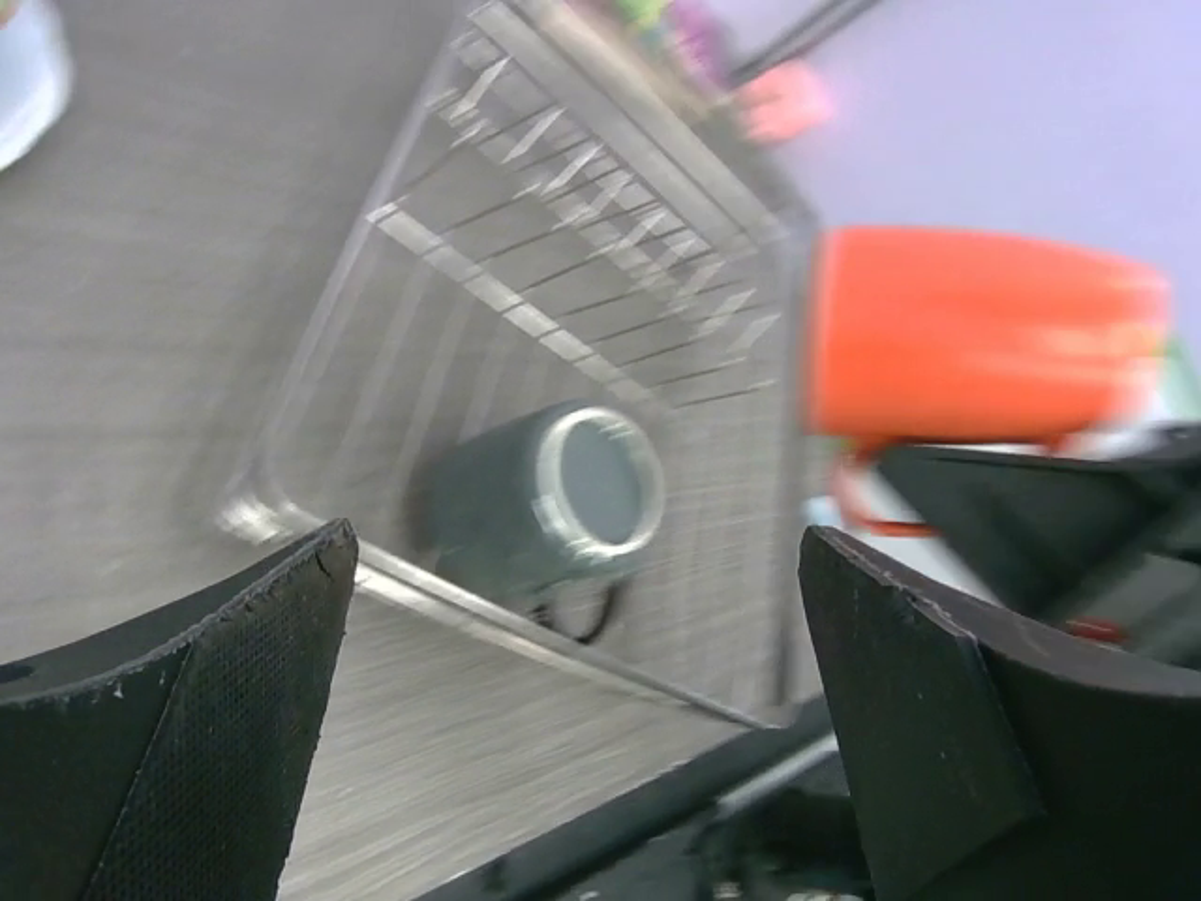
Query: For moving the grey metallic mug @ column 548, row 502 to the orange handled mug @ column 952, row 336, state the direction in the image: up or down.
Result: up
Query: In image coordinates, is the orange handled mug @ column 952, row 336 located right or left of the grey metallic mug @ column 548, row 502?
Result: right
Query: I'm curious, is the grey metallic mug @ column 548, row 502 wider than 10cm?
Result: no
